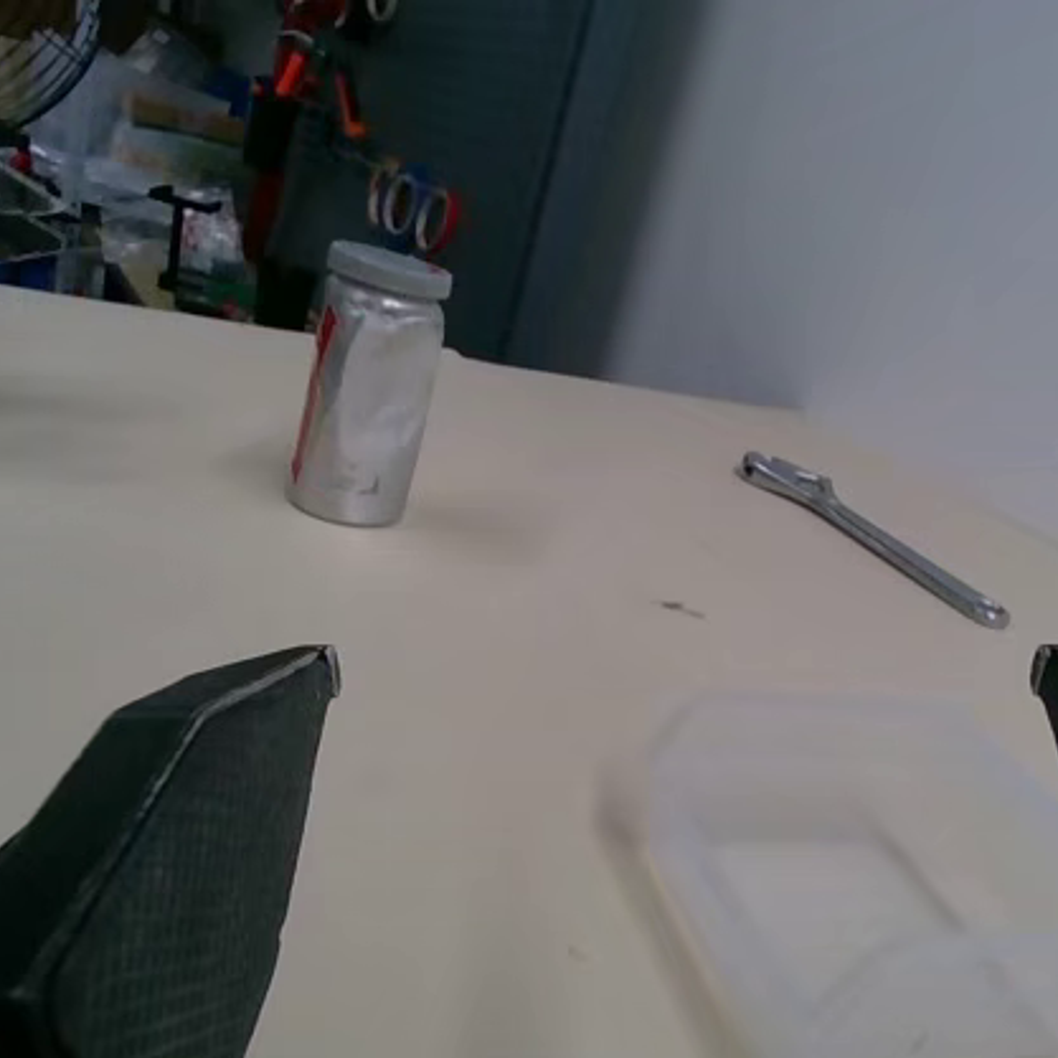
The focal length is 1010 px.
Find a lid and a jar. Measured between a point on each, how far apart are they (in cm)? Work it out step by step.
Lid: at (391, 272), depth: about 39.4 cm
Jar: at (381, 331), depth: about 40.3 cm
Difference in the image plane: about 2.2 cm
Depth difference = 40.3 - 39.4 = 0.9 cm
Straight-line distance = sqrt(difference in the image plane^2 + depth difference^2) = sqrt(2.2^2 + 0.9^2) = 2.4 cm
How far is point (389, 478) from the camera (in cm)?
42.8
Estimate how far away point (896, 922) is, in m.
0.287
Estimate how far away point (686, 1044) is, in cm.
22.5
